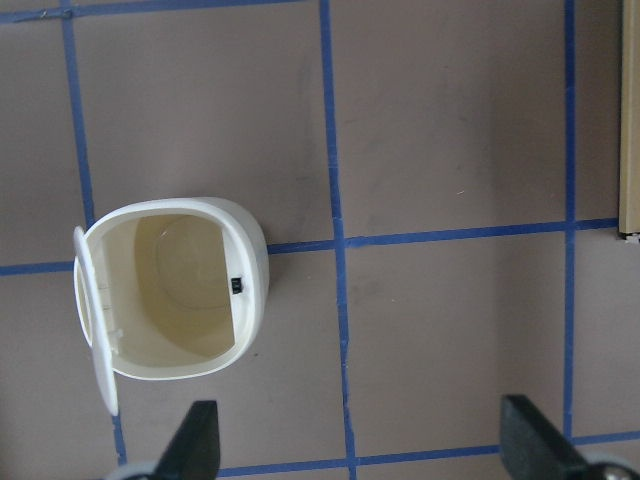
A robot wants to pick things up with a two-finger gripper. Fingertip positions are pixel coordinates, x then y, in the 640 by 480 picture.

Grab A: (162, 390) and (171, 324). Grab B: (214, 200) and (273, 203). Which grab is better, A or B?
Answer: A

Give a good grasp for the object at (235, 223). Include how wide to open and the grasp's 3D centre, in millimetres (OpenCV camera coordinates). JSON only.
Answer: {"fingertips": [[219, 280], [277, 278]], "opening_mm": 45, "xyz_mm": [-60, 33, 360]}

